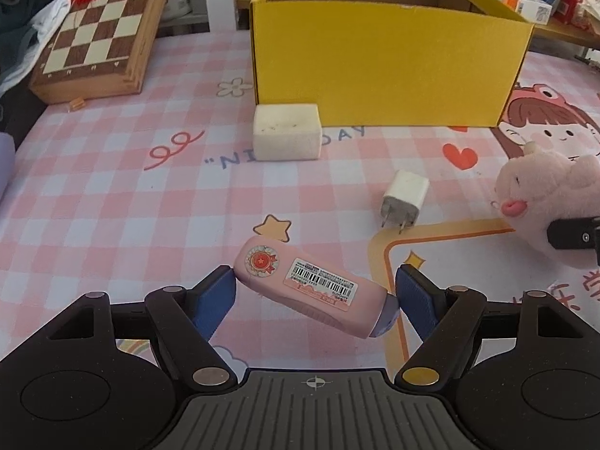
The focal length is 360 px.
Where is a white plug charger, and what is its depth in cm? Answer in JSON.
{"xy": [405, 200], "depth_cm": 22.9}
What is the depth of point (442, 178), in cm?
27.9
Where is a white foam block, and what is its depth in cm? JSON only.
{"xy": [287, 132], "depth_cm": 26.8}
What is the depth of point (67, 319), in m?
0.07
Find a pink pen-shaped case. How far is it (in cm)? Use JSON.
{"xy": [312, 288], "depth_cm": 13.8}
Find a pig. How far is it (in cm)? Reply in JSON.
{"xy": [566, 199], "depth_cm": 17.9}
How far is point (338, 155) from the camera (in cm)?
29.3
